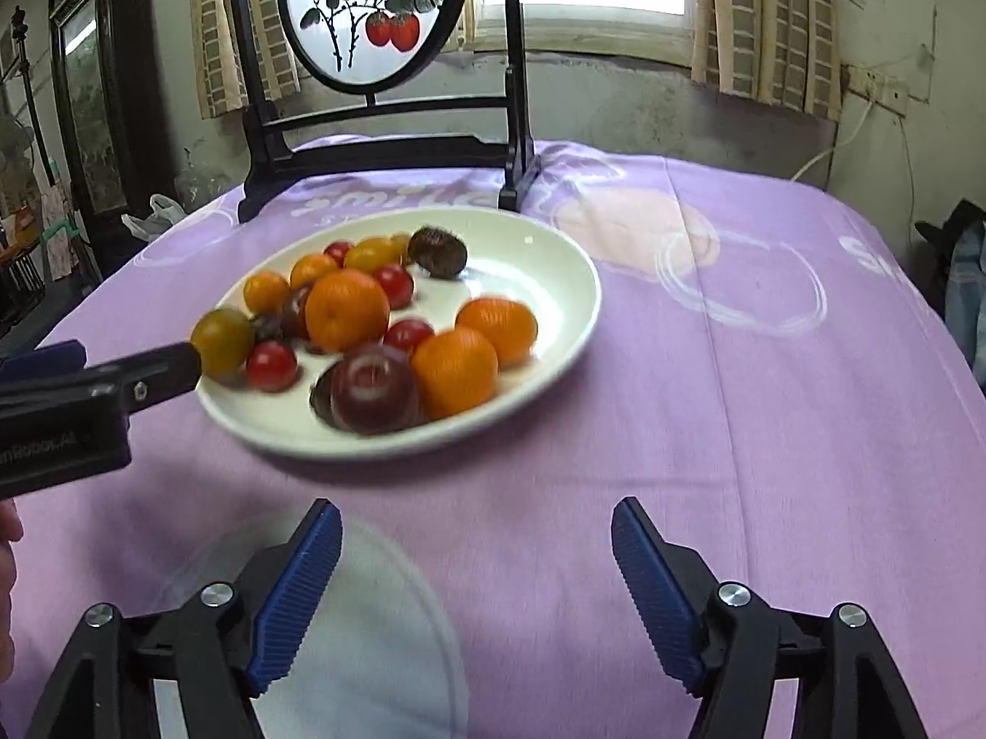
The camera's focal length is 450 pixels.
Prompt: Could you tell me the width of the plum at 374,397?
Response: 3.6 cm.

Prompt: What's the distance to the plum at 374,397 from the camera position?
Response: 16.7 cm.

